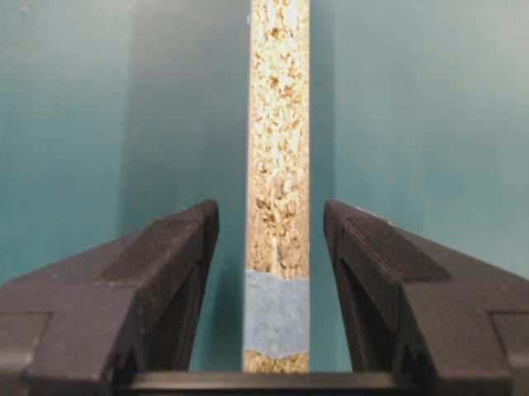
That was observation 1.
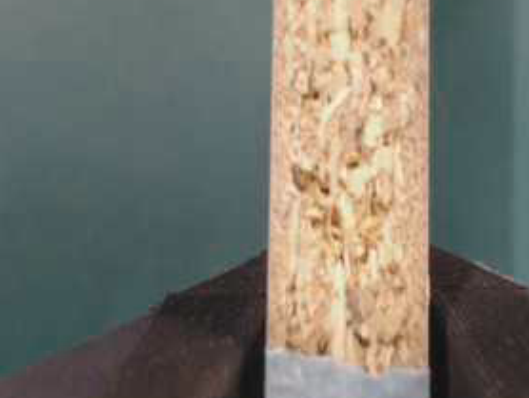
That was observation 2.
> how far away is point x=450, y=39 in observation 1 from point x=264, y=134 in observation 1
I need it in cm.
3.6
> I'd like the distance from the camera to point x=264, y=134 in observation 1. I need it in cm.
4.9
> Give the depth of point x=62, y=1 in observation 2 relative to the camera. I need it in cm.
6.4
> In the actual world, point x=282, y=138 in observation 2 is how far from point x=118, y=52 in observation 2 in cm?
1.7
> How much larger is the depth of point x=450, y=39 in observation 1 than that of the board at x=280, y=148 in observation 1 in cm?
2.1
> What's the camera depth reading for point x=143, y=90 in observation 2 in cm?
6.4
